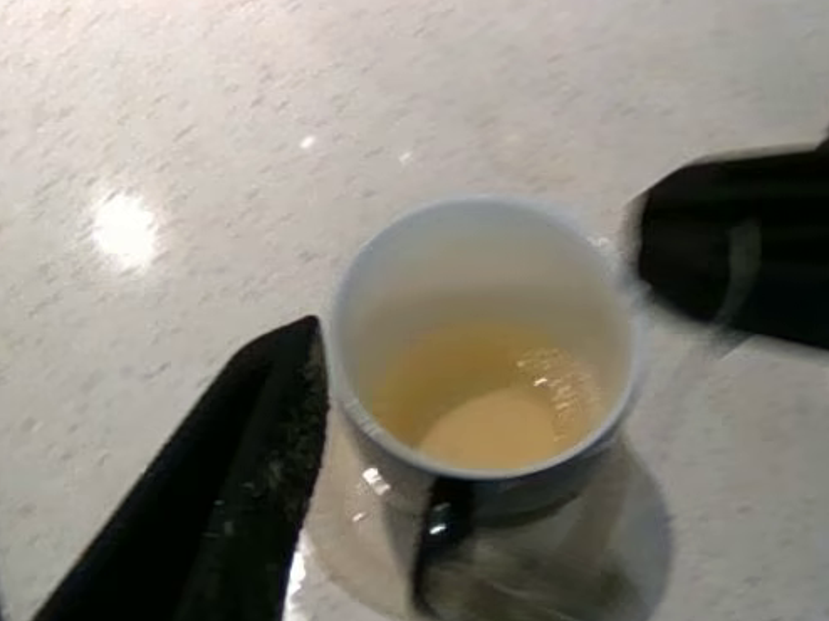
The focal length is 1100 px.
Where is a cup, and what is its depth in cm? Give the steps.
Position in the image: (484, 264)
Edge pixels: (483, 198), (483, 524)
Size in pixels = 524 − 198 = 326 px
Actual size ≈ 9.8 cm
Depth = focal length × actual size ÷ size in pixels = 1100 × 9.8 ÷ 326 = 33.1 cm
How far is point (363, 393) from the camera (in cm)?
32.1
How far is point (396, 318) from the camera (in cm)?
34.1
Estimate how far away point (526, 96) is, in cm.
46.4
